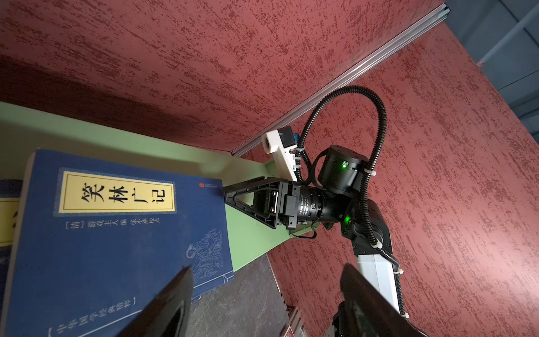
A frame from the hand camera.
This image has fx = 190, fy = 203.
Q1. Would lifting the yellow title label at column 92, row 193 straight up in the picture leave it on the right side of the image?
A1. no

Q2. Suppose a half-photo thumbnail must include the blue book at column 115, row 225. Which half, right or left, should it show?
A2. left

